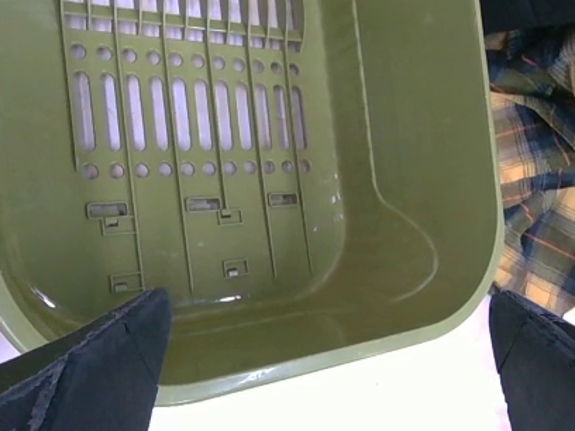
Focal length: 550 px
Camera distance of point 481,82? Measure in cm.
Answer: 32.9 cm
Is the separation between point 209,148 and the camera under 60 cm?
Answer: yep
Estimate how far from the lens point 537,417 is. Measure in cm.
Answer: 10.9 cm
